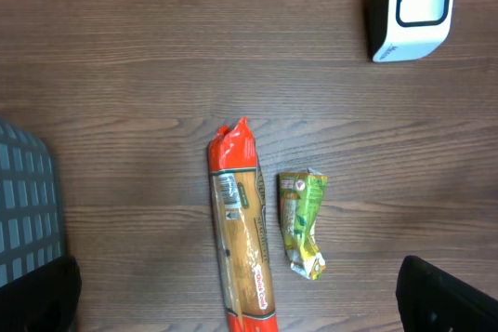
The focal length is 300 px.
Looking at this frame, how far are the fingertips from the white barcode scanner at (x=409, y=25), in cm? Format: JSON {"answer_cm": 43.9}
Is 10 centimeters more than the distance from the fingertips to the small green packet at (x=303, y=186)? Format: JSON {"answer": false}
